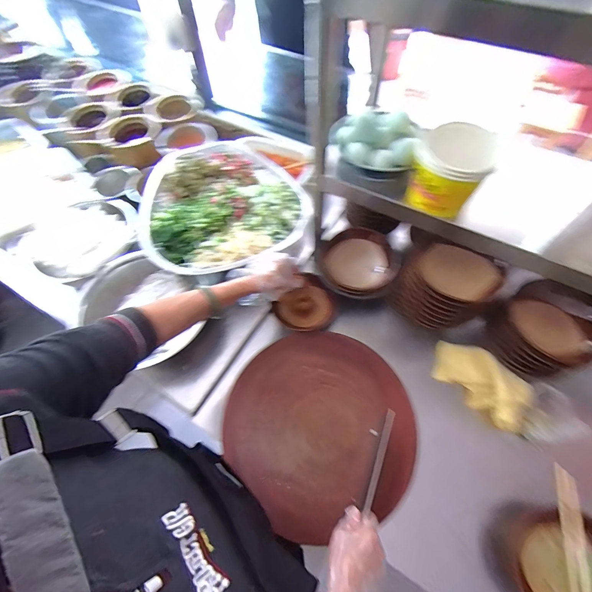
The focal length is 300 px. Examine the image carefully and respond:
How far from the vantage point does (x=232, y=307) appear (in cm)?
76.7

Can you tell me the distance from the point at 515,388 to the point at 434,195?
1.420ft

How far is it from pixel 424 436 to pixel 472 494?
0.16 m

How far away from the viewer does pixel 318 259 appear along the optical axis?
31.02 inches

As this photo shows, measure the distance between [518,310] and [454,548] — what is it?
56.2 centimetres

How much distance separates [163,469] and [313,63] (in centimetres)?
56.3

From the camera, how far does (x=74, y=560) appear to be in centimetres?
13.8

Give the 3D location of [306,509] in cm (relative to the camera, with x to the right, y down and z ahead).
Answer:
(1.8, 38.4, 53.8)

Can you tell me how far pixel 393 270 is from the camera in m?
0.73

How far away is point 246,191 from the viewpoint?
0.78 m

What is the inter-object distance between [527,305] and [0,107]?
4.862 feet

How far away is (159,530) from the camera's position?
0.22 metres

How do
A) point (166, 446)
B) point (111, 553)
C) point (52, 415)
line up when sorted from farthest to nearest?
point (166, 446) → point (52, 415) → point (111, 553)

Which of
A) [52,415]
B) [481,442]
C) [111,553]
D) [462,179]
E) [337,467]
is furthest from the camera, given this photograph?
[481,442]

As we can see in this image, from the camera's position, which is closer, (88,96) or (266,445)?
(266,445)

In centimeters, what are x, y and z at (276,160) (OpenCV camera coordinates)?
(-6.4, -44.9, 99.4)

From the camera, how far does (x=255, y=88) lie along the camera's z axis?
1341 millimetres

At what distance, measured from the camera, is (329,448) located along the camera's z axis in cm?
58.6

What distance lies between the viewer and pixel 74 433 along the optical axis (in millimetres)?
237

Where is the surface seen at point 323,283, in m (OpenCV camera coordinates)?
(0.068, -0.030, 0.731)

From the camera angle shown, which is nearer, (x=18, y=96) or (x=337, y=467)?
(x=337, y=467)

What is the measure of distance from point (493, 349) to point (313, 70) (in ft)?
2.17

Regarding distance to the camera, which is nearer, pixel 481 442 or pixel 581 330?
pixel 581 330
